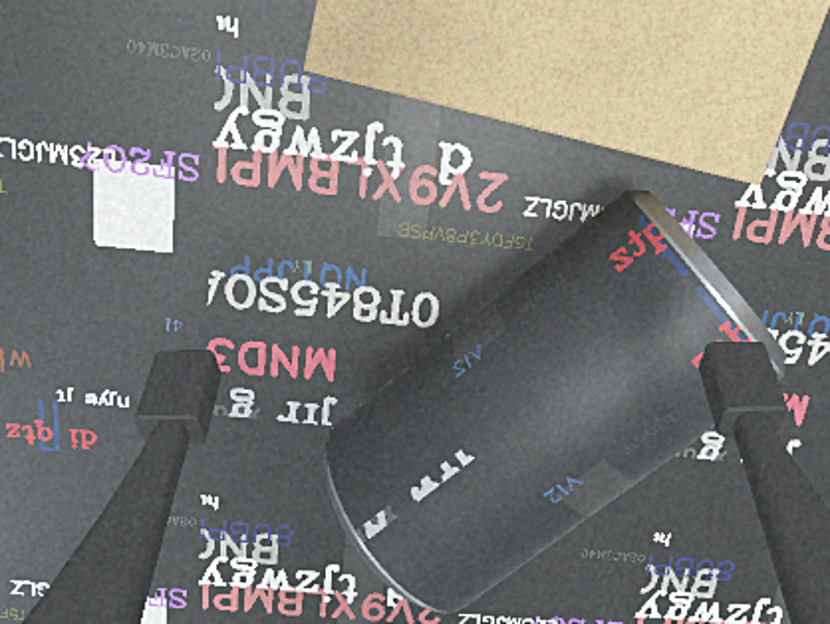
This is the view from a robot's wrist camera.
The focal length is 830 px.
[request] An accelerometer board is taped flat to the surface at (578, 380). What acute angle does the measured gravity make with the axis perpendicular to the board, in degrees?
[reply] 27
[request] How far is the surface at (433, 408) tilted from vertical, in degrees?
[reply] 32
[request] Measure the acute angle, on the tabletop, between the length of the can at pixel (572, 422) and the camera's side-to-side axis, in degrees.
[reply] 42
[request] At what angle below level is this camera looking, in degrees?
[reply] 66
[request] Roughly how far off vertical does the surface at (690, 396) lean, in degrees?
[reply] 79
